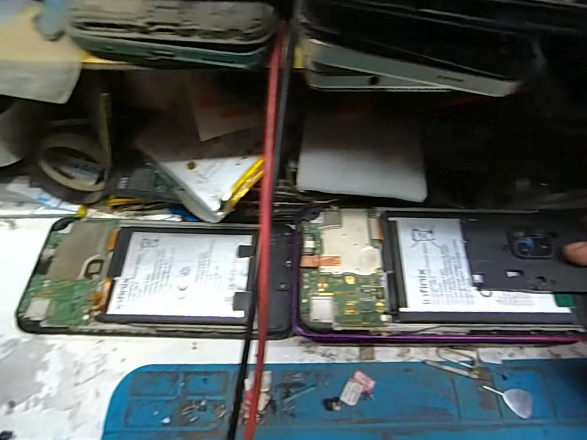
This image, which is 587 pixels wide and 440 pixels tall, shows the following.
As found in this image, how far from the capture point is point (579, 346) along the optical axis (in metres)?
0.22

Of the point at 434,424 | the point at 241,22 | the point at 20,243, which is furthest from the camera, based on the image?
the point at 20,243

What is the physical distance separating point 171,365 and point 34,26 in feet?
0.58

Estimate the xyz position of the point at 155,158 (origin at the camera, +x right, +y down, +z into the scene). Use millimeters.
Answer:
(-86, -39, 230)

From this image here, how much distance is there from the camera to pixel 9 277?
24.5 cm

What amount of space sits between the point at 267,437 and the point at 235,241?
0.369 feet

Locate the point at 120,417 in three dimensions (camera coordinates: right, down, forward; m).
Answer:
(-0.093, 0.107, 0.203)

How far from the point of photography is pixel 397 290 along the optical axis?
0.601 ft

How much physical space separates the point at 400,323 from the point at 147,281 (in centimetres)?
15.0

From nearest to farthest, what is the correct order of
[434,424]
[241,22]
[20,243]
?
[241,22] < [434,424] < [20,243]

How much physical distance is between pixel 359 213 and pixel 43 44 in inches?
6.24

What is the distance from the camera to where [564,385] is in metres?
0.21

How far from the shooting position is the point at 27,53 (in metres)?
0.14

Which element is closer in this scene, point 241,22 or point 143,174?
point 241,22

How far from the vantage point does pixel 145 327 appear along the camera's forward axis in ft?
0.71

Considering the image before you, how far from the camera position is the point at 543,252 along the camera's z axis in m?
0.18

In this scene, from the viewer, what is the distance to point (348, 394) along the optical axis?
206 millimetres

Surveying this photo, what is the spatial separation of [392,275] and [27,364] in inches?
8.48

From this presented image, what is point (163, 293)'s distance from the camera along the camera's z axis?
221 mm

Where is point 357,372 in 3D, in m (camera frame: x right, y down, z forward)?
(0.038, 0.090, 0.212)

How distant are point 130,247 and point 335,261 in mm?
133

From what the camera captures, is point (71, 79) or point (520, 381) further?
point (520, 381)

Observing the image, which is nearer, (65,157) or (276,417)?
(276,417)
